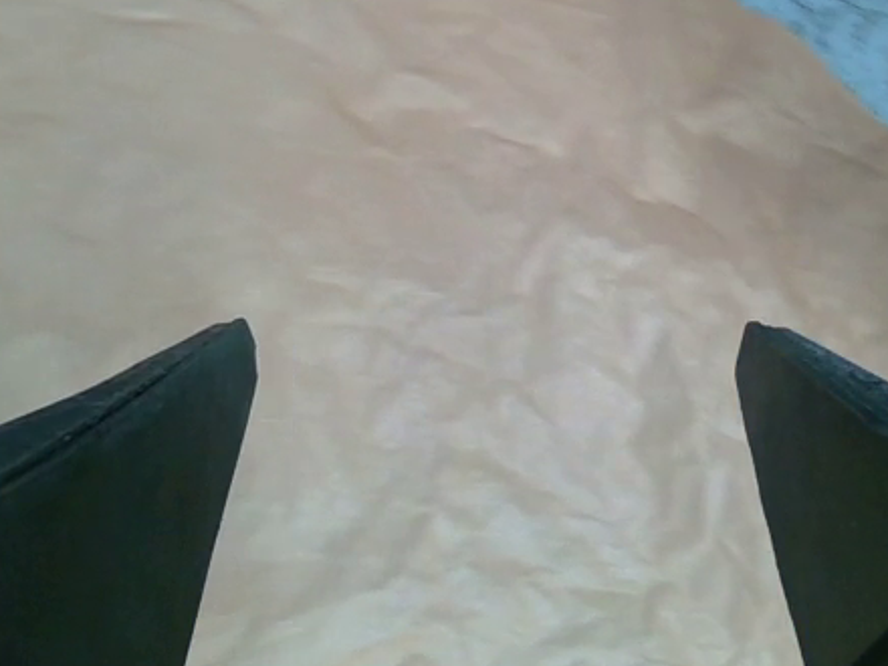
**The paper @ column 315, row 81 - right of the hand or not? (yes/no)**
No

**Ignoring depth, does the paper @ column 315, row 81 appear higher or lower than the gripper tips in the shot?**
Higher

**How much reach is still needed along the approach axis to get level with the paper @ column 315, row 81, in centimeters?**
23.7 cm

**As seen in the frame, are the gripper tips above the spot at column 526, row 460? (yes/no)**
Yes

